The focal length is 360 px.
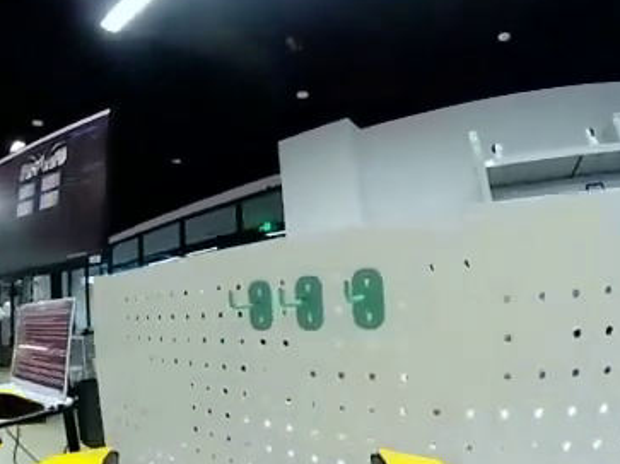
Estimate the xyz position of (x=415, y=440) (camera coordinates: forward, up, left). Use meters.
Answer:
(0.227, -0.148, -0.086)

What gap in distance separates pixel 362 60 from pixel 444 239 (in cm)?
254.3

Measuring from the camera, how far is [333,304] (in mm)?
279

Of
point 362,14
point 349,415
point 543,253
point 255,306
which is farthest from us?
point 362,14

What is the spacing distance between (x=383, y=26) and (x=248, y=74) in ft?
3.414

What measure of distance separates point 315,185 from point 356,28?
1.363m

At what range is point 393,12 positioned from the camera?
1971mm

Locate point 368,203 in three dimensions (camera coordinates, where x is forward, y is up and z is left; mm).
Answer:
(2936, 235, -478)

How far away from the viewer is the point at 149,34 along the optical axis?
6.301 feet

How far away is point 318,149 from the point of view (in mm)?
3079

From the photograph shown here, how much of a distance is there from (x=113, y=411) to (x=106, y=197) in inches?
16.65

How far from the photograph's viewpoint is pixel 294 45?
225.1cm

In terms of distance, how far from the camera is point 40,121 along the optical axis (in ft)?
7.504

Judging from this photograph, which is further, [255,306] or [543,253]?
[255,306]

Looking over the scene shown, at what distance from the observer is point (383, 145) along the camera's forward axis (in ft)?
9.898

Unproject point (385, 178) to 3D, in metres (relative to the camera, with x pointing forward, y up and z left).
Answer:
(2.961, 0.454, -0.633)

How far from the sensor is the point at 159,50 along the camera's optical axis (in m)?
2.080

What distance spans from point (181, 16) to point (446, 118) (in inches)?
82.53

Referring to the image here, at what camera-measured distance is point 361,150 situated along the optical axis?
3082 millimetres

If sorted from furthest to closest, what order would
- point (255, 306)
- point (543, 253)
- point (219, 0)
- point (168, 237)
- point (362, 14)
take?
point (168, 237)
point (362, 14)
point (219, 0)
point (255, 306)
point (543, 253)

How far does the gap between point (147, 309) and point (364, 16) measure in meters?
2.274

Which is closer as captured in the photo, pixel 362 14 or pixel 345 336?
pixel 345 336

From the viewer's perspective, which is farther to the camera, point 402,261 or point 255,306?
point 255,306
